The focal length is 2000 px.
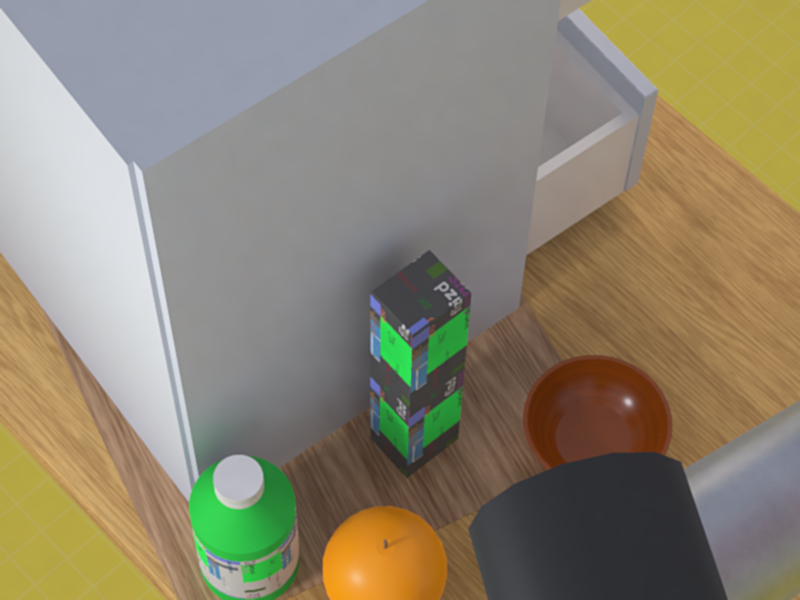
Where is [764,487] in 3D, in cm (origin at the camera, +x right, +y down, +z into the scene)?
(16.7, 8.6, 91.6)

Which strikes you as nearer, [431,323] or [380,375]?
[431,323]

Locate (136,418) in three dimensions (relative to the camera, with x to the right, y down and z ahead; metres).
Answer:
(-0.176, 0.079, 1.334)

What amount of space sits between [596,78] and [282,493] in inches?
14.55

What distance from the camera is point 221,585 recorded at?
1284mm

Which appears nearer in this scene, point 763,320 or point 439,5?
point 439,5

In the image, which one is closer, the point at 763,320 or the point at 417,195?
the point at 417,195

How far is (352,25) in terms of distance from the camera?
1.004 metres

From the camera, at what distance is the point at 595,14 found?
258.9 centimetres

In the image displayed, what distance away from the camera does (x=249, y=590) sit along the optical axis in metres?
1.281

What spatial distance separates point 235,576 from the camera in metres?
1.260

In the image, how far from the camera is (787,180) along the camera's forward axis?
247.1 cm

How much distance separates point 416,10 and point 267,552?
1.267 ft

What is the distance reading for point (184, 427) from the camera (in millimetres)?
1228

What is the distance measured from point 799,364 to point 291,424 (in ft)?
1.192

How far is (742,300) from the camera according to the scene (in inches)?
56.02

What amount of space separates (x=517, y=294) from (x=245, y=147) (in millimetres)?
427
